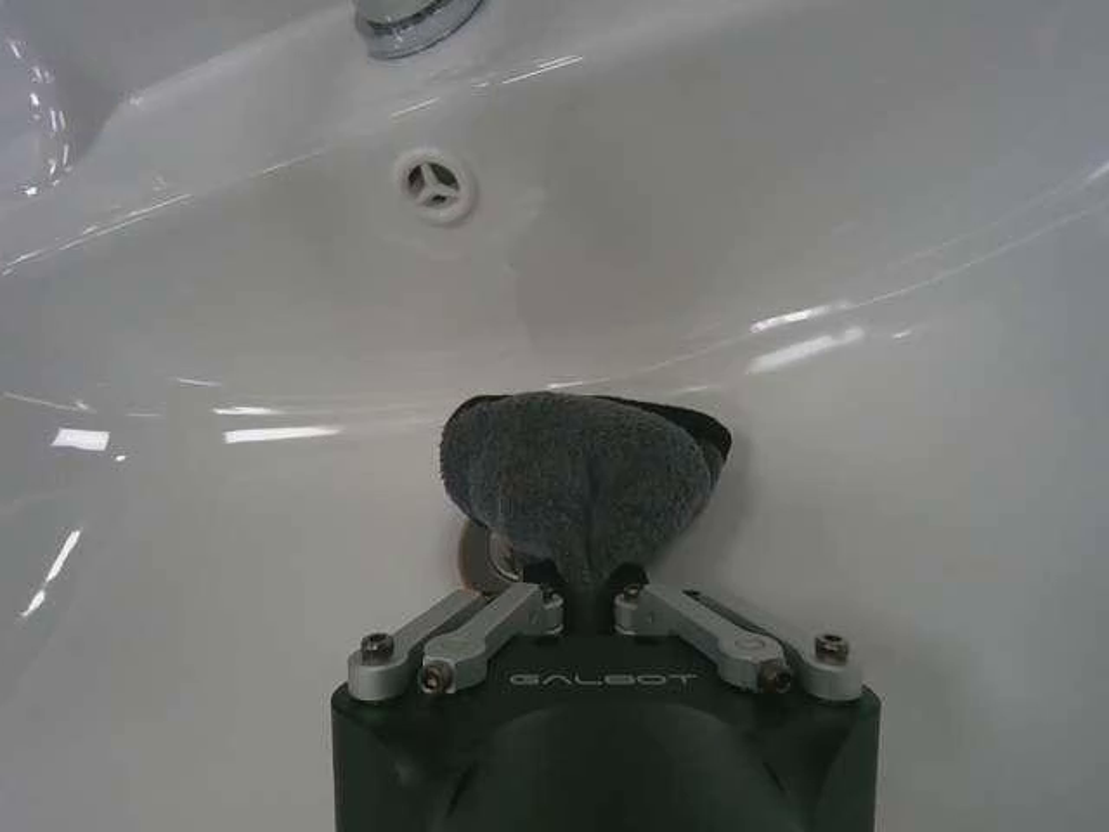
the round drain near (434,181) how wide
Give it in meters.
The round drain near (434,181): about 0.03 meters.
